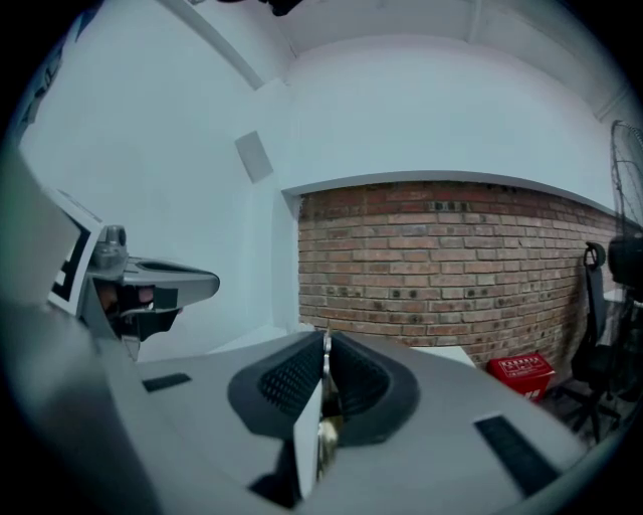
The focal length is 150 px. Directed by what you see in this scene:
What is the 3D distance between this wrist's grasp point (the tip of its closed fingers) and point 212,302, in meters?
0.615

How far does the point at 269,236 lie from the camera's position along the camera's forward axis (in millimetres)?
660

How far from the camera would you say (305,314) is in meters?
0.800

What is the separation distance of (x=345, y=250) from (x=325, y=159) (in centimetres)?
45.6

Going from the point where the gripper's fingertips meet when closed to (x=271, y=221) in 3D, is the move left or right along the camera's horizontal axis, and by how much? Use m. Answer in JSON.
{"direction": "left", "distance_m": 0.238}

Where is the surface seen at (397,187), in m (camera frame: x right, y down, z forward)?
(0.359, -0.335, 0.678)

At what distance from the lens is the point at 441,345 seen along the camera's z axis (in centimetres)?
55.6

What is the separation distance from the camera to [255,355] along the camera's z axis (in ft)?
0.213

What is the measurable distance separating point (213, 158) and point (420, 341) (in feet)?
4.101

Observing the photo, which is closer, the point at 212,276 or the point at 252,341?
the point at 212,276

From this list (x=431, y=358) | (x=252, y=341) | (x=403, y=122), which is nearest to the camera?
(x=431, y=358)

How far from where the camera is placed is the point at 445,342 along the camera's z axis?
1.809 ft

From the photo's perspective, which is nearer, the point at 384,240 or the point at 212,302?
the point at 212,302

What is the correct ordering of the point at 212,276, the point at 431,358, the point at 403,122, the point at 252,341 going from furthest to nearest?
the point at 403,122
the point at 252,341
the point at 212,276
the point at 431,358

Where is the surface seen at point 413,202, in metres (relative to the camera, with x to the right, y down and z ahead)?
(0.425, -0.251, 0.651)

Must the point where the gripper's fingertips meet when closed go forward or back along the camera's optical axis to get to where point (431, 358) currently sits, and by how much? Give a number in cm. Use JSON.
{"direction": "back", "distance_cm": 4.8}

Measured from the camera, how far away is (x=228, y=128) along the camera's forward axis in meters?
0.536

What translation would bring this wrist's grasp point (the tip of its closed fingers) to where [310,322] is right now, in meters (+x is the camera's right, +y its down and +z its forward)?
(-0.071, 0.317, 0.681)

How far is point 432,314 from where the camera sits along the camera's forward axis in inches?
23.22

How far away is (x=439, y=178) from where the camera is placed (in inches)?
21.46

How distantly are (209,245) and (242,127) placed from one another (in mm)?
607

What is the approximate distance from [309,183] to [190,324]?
761 mm

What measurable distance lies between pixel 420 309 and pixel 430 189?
1.893 feet

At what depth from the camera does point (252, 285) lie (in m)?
0.677

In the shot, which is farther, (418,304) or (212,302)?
(418,304)

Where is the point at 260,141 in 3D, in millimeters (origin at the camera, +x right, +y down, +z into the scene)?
(-294, -517, 566)

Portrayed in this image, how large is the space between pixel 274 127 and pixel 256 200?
42.3 centimetres
